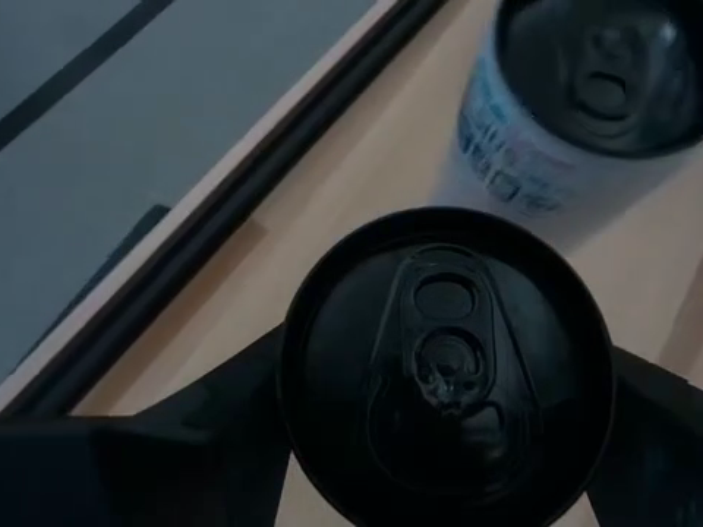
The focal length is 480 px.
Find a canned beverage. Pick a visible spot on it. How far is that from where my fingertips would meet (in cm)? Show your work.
Where the fingertips would meet: pixel (438, 351), depth ≈ 11.0 cm
Canned beverage: pixel (604, 88), depth ≈ 10.2 cm
Ahead = object depth − fingertip depth = 10.2 − 11.0 = -0.8 cm
Right of the fingertips ≈ 3.6 cm
Down from the fingertips ≈ -5.8 cm
Distance = √(ahead² + right² + down²) = √((-0.8)² + 3.6² + (-5.8)²) = 6.9 cm
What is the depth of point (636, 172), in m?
0.100
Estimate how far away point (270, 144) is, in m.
0.298
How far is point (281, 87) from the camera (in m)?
1.342
